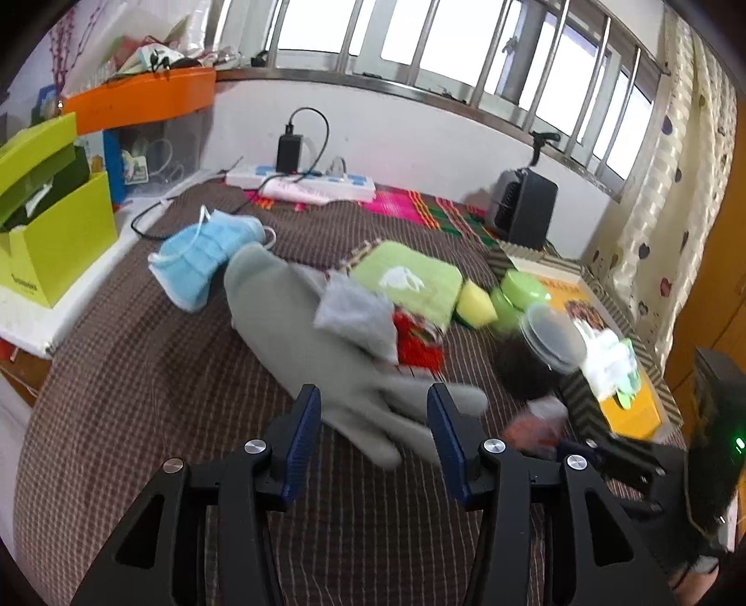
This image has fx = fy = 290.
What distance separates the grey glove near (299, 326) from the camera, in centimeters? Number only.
16.6

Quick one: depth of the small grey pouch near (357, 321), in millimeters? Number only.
156

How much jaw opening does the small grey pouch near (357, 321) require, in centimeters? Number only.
4.8

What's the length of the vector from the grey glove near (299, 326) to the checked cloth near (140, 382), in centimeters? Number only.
12.6

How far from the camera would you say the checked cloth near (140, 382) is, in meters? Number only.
0.149

